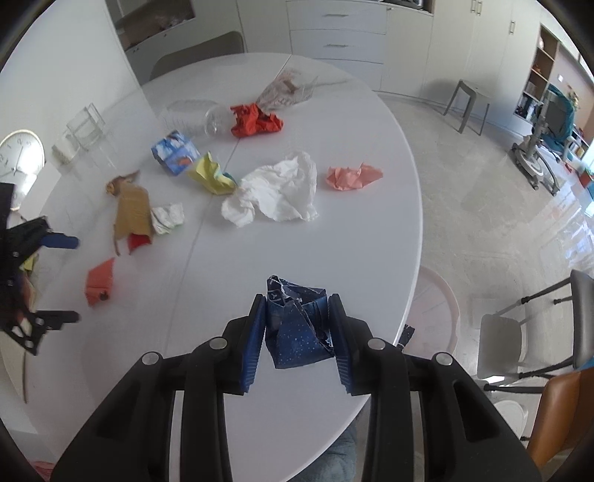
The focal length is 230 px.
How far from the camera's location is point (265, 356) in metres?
0.171

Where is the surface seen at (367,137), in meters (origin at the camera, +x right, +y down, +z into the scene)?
(0.099, -0.148, 0.282)

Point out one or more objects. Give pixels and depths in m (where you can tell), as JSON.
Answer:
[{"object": "pink crumpled paper", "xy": [353, 176], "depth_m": 0.220}, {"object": "clock", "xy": [19, 155]}, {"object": "clear bottle", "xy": [197, 115]}, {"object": "dark blue crumpled paper", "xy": [297, 333], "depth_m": 0.087}, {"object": "pale round bin", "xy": [434, 315], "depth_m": 0.431}, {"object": "clear bag", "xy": [286, 91]}]

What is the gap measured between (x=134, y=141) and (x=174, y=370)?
0.506 metres

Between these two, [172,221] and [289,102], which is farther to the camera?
[289,102]

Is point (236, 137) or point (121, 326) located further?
point (236, 137)

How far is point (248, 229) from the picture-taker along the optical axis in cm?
22.9

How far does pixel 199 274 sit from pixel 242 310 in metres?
0.060

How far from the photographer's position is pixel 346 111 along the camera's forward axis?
31.8 centimetres

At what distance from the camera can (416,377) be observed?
0.062 metres

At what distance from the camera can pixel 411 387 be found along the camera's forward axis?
0.205 feet

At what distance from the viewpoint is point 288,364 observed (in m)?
0.089

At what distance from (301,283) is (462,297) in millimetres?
1035

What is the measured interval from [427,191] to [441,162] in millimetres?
354

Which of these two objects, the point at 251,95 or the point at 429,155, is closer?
the point at 251,95

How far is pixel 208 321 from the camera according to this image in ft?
0.619

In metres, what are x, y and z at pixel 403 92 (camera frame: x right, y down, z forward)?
(1.002, -1.417, 1.607)

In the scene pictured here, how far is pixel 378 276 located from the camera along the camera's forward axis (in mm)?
194
